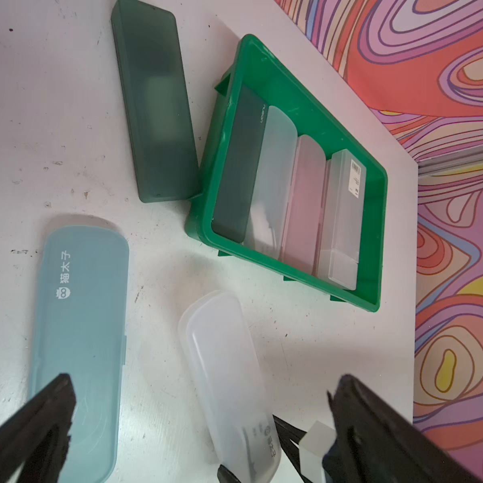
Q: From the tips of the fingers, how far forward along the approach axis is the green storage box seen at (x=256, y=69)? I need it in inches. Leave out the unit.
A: 14
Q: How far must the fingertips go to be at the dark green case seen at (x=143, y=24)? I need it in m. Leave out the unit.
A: 0.33
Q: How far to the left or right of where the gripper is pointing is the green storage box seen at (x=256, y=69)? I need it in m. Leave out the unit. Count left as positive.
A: -0.07
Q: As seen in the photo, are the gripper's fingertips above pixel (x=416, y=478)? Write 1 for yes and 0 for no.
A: 1
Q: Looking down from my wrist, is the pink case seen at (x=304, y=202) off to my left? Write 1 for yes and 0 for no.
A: 0
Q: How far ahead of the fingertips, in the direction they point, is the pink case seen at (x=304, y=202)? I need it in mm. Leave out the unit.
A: 337
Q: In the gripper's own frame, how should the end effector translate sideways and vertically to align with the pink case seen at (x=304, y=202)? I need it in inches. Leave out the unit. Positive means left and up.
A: (-6, -2)
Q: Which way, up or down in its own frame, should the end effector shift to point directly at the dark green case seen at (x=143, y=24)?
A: up
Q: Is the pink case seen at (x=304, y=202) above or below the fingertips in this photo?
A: above
